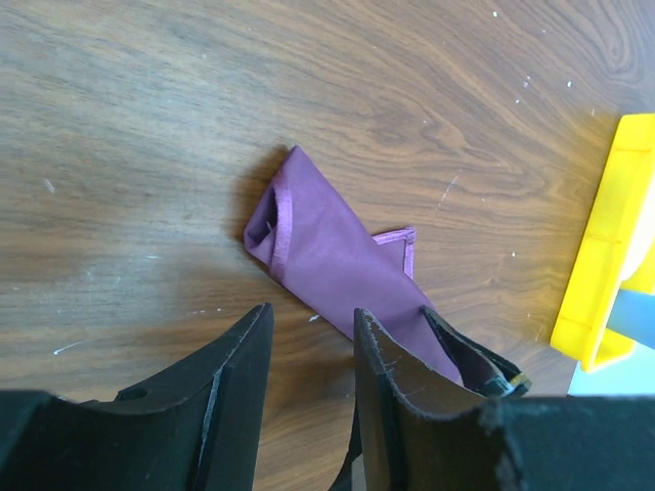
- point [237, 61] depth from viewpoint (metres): 0.203
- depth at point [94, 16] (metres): 0.162
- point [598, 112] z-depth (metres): 0.499
